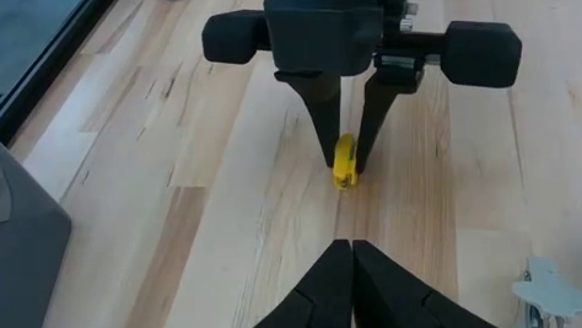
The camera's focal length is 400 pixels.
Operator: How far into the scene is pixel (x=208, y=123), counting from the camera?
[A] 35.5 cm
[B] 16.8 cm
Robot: A
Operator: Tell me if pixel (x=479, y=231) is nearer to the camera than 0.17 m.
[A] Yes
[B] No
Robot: B
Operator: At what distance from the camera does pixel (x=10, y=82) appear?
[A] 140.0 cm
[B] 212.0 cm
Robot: B
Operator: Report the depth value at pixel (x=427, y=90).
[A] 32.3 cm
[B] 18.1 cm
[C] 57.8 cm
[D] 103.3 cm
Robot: A
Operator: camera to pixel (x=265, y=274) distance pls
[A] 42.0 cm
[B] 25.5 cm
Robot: B
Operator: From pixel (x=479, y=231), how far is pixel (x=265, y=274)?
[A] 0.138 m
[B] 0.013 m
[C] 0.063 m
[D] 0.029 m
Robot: A
